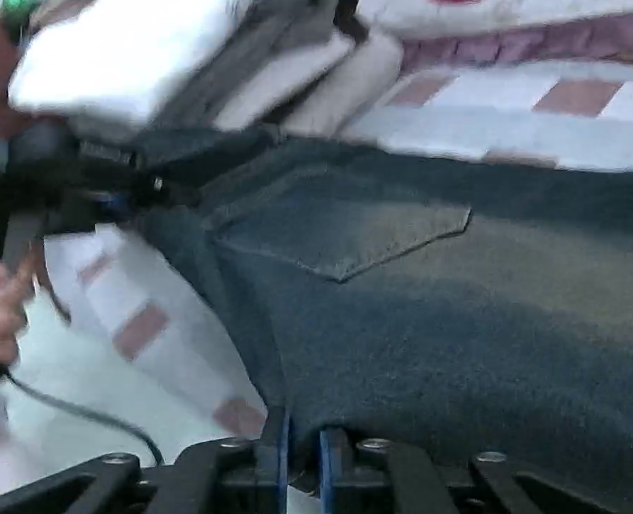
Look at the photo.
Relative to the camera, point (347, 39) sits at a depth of 54.7 cm.
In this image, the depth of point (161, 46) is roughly 43.0 cm.
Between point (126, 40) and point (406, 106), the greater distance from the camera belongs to point (406, 106).
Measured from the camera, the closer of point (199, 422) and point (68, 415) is point (199, 422).
